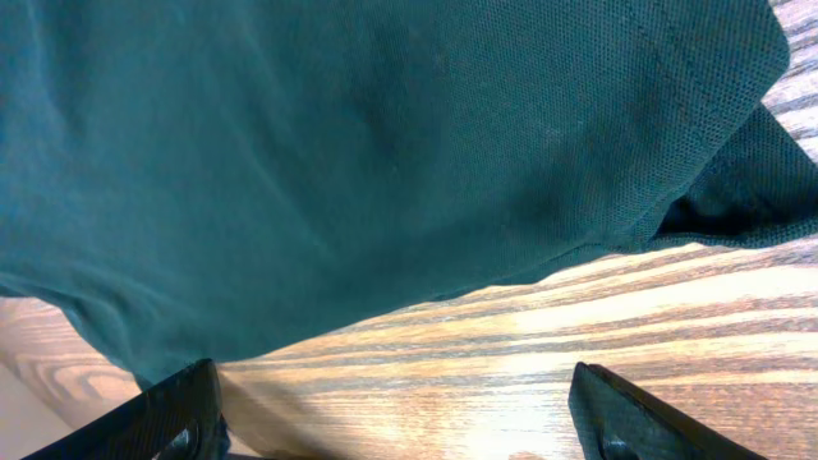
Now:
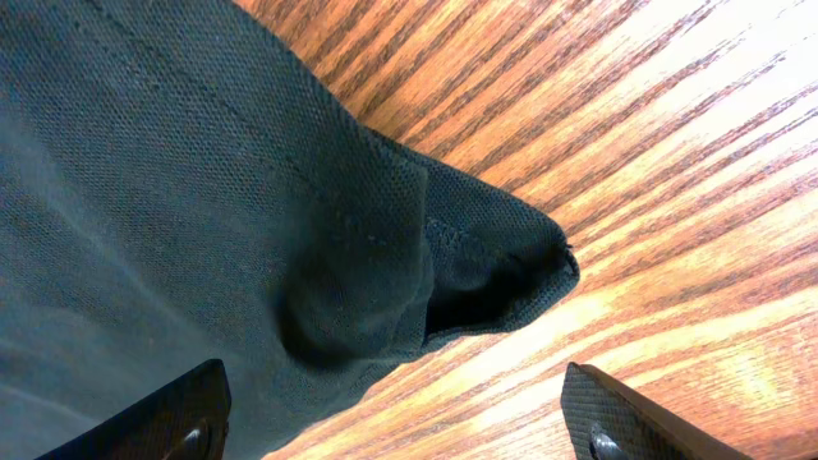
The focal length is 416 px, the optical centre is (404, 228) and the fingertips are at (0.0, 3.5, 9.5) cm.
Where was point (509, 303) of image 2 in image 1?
[753, 227]
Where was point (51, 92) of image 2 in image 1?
out of view
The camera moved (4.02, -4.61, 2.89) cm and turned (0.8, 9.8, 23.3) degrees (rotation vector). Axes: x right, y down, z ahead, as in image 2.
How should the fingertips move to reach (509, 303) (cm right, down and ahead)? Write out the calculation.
Same point in image 1: (753, 227)
Lens distortion: small
With the camera's turn undone = (753, 227) rotated by (-0.8, -9.8, -23.3) degrees = (624, 123)
Disparity in y = 123 − 303 = -180 px
Pixels from centre = 123 − 228 = -105 px
Depth = (focal length × move down − pixels from centre × move ahead) ÷ disparity = (416 × (-4.61) − (-105) × 2.89) ÷ (-180) = (-1917.76 − (-303.45)) ÷ (-180) = -1614.31 ÷ (-180) = 9.0 cm
Right of the camera = (x − centre x) × depth ÷ focal length = (509 − 404) × 9.0 ÷ 416 = 2.3 cm
Down from the camera = (y − centre y) × depth ÷ focal length = (303 − 228) × 9.0 ÷ 416 = 1.6 cm
From the fingertips = (right, down, depth) − fingertips = (2.3, 1.6, 9.0) − (0.0, 3.5, 9.5) = (2.3, -1.9, -0.5) cm
Between the fingers? no
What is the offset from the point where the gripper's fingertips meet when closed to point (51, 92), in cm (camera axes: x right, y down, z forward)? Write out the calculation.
Same point in image 1: out of view, so can't triangulate
Estimated depth ≈ 7.6 cm
Right of the camera = (x − centre x) × depth ÷ focal length = (51 − 404) × 7.6 ÷ 416 = -6.4 cm
Down from the camera = (y − centre y) × depth ÷ focal length = (92 − 228) × 7.6 ÷ 416 = -2.5 cm
From the fingertips = (right, down, depth) − fingertips = (-6.4, -2.5, 7.6) − (0.0, 3.5, 9.5) = (-6.4, -6.0, -1.9) cm
Between the fingers? no
